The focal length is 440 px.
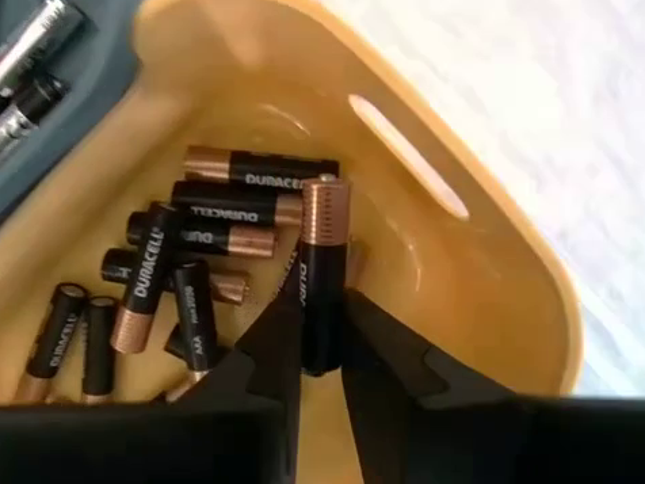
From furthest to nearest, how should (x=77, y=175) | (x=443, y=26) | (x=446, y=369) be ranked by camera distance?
1. (x=443, y=26)
2. (x=77, y=175)
3. (x=446, y=369)

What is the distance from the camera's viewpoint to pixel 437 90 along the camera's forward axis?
130 mm

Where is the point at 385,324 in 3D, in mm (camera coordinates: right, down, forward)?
(12, 16, 85)

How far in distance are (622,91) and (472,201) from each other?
0.271 feet

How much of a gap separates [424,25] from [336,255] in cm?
7.7

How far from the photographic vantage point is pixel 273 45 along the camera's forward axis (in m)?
0.08

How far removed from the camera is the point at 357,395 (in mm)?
86

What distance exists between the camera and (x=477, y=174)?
77 mm

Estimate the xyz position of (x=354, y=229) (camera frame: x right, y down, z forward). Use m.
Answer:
(0.009, -0.004, 0.128)

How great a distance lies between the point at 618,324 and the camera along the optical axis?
5.71 inches

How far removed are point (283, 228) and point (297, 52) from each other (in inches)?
2.22

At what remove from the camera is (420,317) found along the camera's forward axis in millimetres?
130

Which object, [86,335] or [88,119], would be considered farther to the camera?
[86,335]

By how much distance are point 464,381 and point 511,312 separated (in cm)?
3.3

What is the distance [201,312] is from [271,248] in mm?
27

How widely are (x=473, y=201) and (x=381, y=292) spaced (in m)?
0.06

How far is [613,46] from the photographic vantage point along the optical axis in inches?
5.13

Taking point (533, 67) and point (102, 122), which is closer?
point (102, 122)

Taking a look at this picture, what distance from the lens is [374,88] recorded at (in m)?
0.08

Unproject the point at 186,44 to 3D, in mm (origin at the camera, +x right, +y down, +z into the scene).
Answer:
(-26, -38, 81)

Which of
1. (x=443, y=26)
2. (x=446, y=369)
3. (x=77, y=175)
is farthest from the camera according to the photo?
(x=443, y=26)

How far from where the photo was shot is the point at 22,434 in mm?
31
